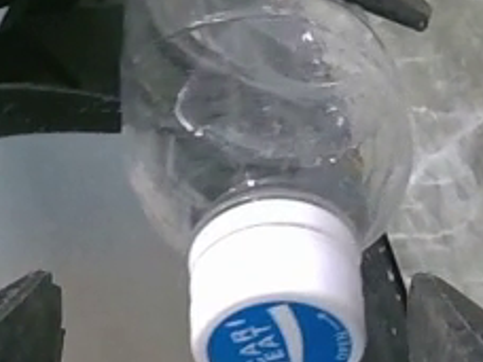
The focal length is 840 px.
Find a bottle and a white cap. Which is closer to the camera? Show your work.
Bottle: at (267, 117), depth ~ 15.8 cm
White cap: at (276, 282), depth ~ 13.2 cm
Comparison: 13.2 < 15.8
Closer to the camera: white cap
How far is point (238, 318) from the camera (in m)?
0.13
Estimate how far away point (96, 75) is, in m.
0.21
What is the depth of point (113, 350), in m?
0.50
